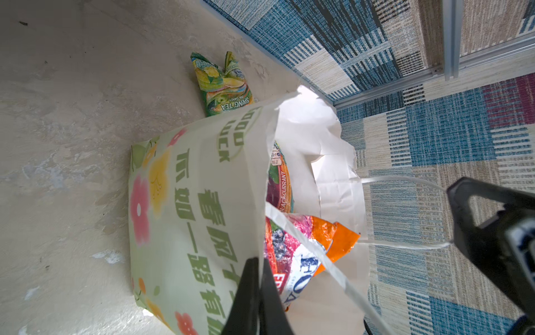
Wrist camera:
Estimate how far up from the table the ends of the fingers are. The drop is 0.255 metres.
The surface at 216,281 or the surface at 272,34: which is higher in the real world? The surface at 216,281 is higher.
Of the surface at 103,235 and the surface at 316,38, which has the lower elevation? The surface at 103,235 is lower.
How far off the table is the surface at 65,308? Its height is 0.000 metres.
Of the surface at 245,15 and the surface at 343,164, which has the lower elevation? It's the surface at 245,15.
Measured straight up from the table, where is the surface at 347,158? It's 0.228 metres up.
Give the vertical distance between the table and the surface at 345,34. Its height is 0.171 metres.
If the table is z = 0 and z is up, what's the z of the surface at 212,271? Its height is 0.229 metres.
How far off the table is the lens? It's 0.328 metres up.
